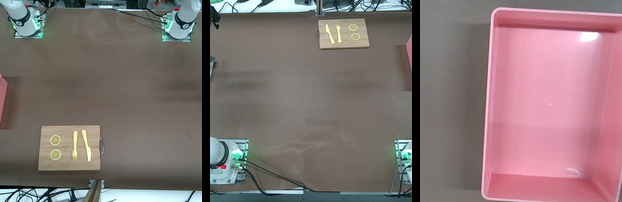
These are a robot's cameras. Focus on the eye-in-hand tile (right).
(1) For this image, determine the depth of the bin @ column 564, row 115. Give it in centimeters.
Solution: About 58.8cm.
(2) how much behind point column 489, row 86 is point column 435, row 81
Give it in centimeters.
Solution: About 9.0cm.
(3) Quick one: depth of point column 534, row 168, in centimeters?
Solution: About 59.8cm.
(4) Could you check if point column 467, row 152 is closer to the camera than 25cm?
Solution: No.
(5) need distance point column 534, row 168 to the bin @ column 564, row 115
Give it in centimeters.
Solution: About 12.5cm.
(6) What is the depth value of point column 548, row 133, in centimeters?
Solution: About 59.0cm.
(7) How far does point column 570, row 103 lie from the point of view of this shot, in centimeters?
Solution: About 58.6cm.
